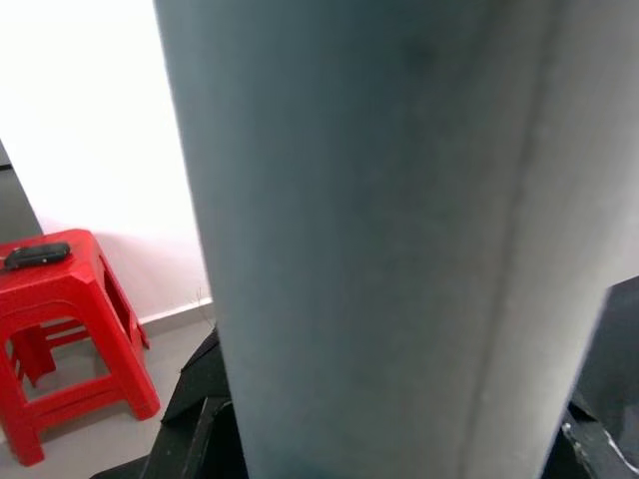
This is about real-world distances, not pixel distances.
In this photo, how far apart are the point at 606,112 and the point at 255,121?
0.032 metres

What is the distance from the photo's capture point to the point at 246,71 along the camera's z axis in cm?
3.7

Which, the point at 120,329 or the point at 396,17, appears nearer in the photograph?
the point at 396,17

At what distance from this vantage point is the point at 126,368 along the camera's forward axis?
1.022 meters

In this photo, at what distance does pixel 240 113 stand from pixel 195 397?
0.169ft

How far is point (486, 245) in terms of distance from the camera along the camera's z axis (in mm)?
40

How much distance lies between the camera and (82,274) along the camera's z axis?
87.3 cm

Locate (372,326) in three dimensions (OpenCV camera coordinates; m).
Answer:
(0.005, 0.010, 0.044)

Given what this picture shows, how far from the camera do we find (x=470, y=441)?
0.053 meters

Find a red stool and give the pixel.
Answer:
(60, 330)

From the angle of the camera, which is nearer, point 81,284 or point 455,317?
point 455,317

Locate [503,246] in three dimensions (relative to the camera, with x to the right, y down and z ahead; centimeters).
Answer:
(1.8, 0.1, 4.0)

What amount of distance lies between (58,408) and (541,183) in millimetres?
1262

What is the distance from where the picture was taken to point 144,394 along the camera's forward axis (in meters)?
1.081

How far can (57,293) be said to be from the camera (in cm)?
85.7

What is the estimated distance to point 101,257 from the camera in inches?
39.96

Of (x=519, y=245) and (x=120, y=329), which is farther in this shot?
(x=120, y=329)
